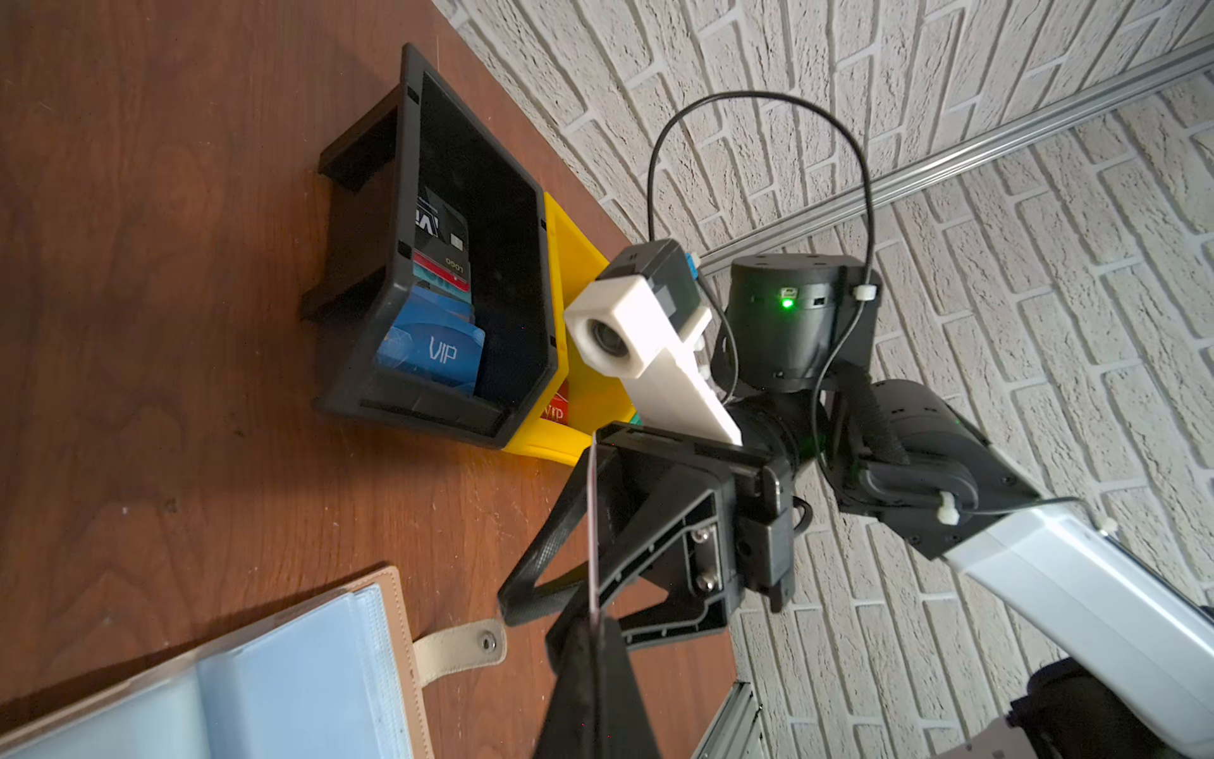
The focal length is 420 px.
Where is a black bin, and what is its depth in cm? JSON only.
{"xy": [449, 148], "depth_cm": 26.9}
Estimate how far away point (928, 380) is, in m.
0.70
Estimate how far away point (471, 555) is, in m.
0.28
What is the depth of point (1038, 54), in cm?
57.2
